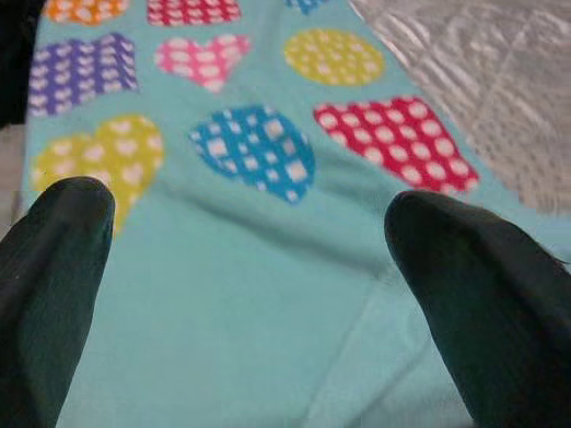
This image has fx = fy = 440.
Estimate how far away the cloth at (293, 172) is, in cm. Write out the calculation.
Real size ≈ 45.9 cm
Edges: (24, 173), (489, 172)
Apparent size = √((489 - 24)² + (173 - 172)²) = 465 px
Distance from the camera = focal length · real size / apparent size = 440 · 45.9 / 465 = 43.4 cm
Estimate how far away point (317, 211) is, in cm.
39.5
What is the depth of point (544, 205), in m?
0.44
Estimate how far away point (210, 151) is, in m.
0.44
